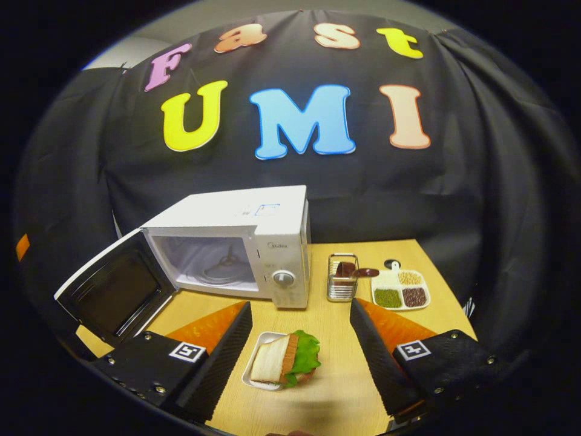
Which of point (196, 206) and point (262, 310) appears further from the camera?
point (196, 206)

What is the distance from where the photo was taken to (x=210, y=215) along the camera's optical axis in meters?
0.468

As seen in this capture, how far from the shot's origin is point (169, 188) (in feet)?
2.324

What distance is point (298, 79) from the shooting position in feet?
1.766

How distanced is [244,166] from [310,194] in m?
0.272

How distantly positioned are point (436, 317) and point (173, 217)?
756mm

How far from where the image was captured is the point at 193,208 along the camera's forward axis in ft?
1.749

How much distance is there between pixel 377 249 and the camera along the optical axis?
2.172 feet

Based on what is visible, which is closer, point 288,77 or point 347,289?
point 347,289

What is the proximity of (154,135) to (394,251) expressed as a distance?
111.4 cm

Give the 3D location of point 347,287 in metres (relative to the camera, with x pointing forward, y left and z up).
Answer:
(0.435, -0.138, -0.196)

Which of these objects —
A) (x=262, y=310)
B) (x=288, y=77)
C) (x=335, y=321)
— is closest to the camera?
(x=335, y=321)

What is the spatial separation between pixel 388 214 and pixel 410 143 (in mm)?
325

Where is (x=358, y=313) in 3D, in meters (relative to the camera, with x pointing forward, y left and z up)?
(0.122, -0.050, -0.081)

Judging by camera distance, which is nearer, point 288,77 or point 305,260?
point 305,260

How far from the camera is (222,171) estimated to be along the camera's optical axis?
68.8cm

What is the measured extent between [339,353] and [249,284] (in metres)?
0.304

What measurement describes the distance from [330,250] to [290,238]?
400mm

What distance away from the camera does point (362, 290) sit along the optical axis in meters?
0.476

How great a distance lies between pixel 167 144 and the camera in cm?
63.2

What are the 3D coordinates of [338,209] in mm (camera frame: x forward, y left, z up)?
(707, -179, 38)

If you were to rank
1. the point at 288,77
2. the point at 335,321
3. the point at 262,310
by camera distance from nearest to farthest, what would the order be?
the point at 335,321 < the point at 262,310 < the point at 288,77

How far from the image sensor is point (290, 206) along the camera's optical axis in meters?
0.478
